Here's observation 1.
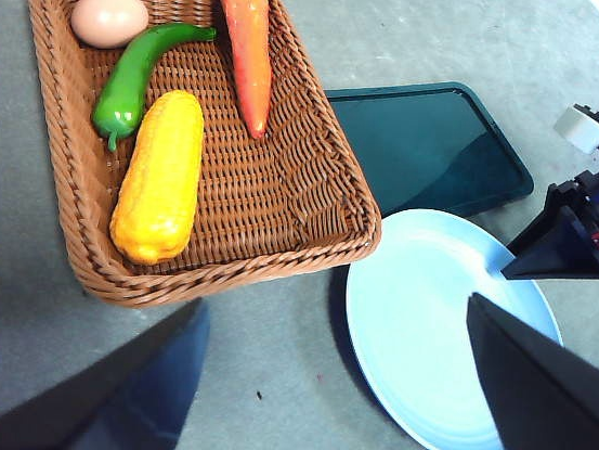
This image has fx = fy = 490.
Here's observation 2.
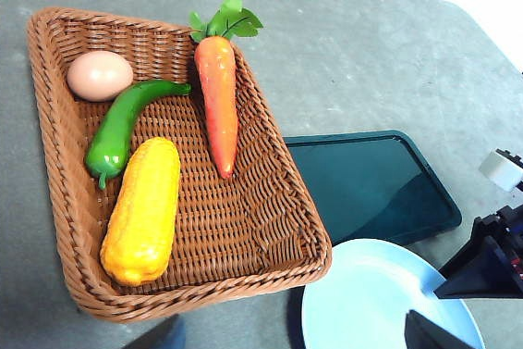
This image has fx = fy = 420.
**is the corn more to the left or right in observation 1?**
Left.

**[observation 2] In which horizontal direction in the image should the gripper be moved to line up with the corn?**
Left.

